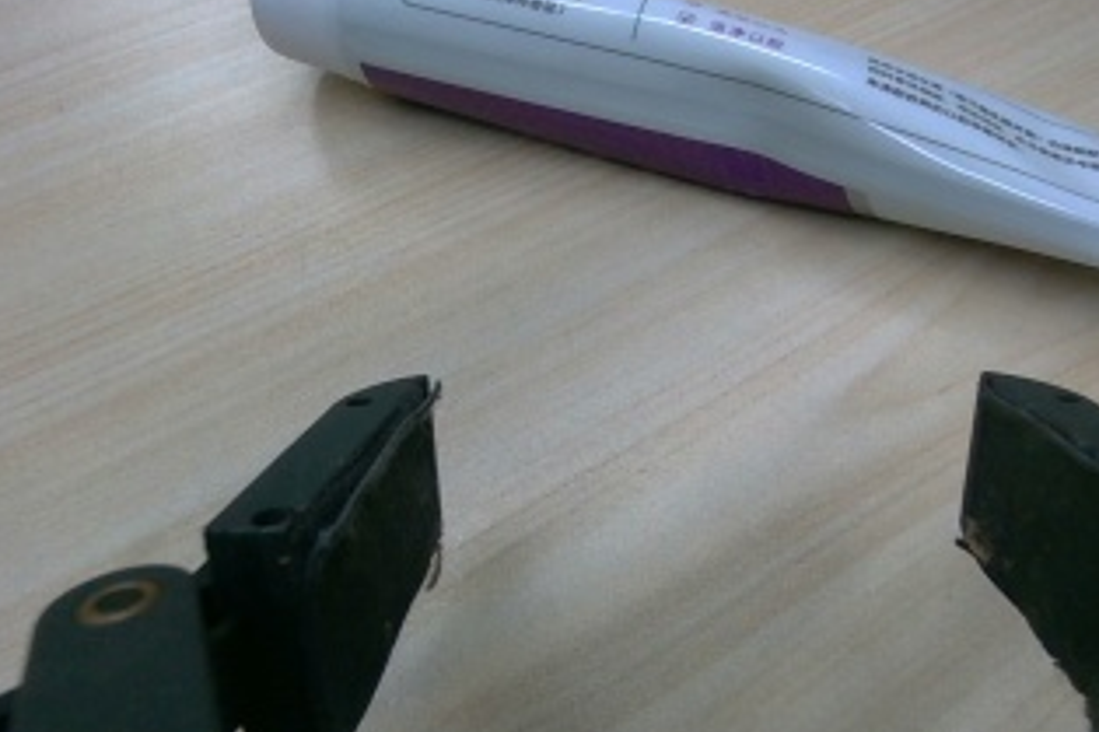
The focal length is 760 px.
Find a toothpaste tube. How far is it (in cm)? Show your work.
Position in the image: (743, 103)
Edge pixels: (757, 197), (803, 32)
Size in pixels = sqrt((803 - 757)^2 + (197 - 32)^2) = 171 px
Actual size: about 3.2 cm
Depth = focal length * actual size / size in pixels = 760 * 3.2 / 171 = 14.2 cm
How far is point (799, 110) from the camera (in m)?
0.140
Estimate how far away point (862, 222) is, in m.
0.157
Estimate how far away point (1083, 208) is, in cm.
13.6
